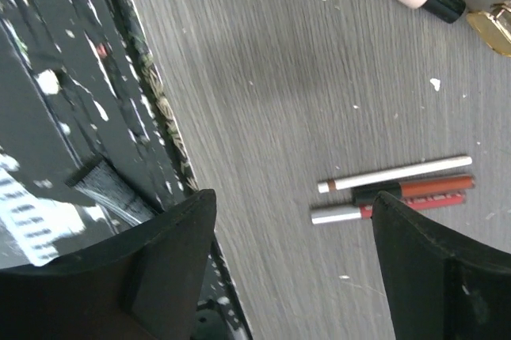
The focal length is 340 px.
1. Gripper shoves the gold knob sideways, camera view: which way does it go, right or left?
right
2. Would the gold knob get closer to the centre if the camera's view shifted right?
yes
